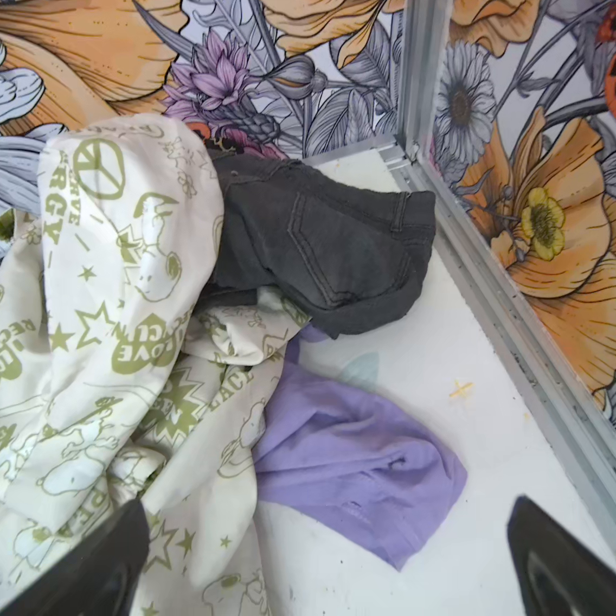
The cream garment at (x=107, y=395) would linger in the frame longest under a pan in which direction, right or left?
left
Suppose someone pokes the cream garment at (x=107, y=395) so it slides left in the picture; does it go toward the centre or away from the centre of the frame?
away from the centre
